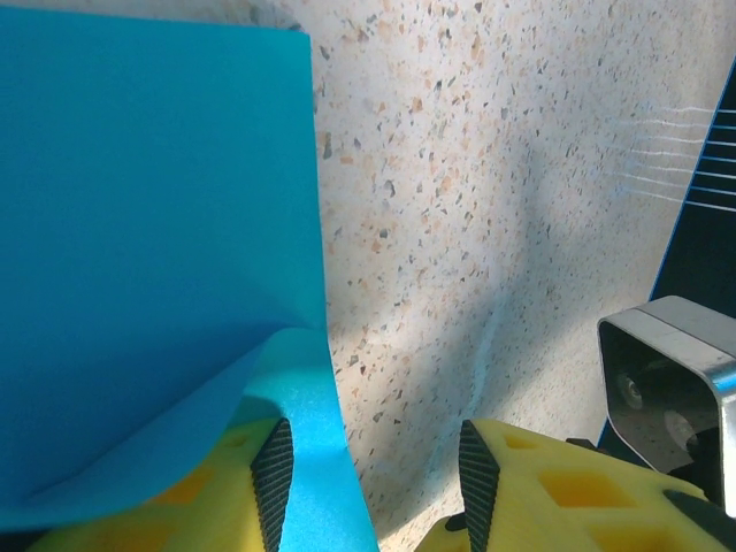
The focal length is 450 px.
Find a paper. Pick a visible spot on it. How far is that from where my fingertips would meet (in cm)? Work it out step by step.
Where the fingertips would meet: pixel (374, 439), depth ≈ 9.3 cm
Paper: pixel (162, 281), depth ≈ 6.5 cm
Ahead = object depth - fingertip depth = 6.5 - 9.3 = -2.8 cm
Right of the fingertips ≈ -3.1 cm
Down from the fingertips ≈ -3.3 cm
Straight-line distance = sqrt(ahead^2 + right^2 + down^2) = sqrt((-2.8)^2 + (-3.1)^2 + (-3.3)^2) = 5.3 cm
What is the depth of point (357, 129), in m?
0.088
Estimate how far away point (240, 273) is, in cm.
7.4
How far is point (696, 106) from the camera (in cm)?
37.0
